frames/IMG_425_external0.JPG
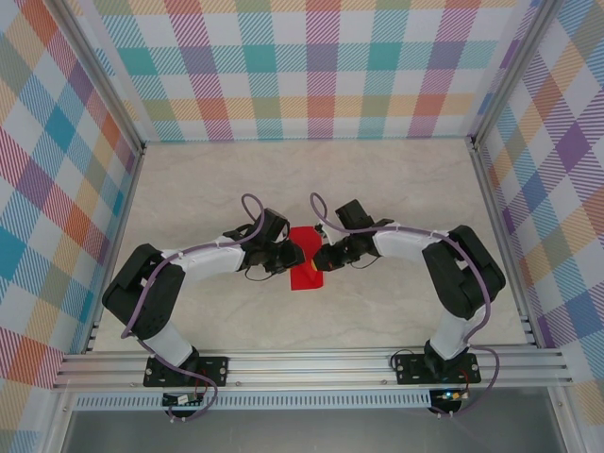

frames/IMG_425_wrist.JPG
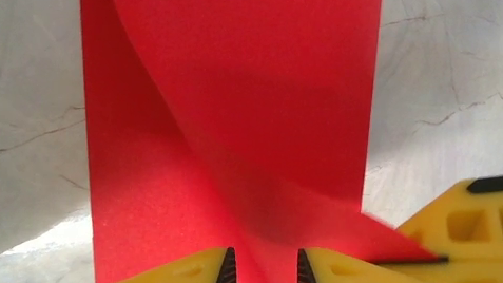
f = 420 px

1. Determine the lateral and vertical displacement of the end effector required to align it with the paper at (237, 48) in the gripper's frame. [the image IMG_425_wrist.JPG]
Left: 0.8 centimeters / up: 3.7 centimeters
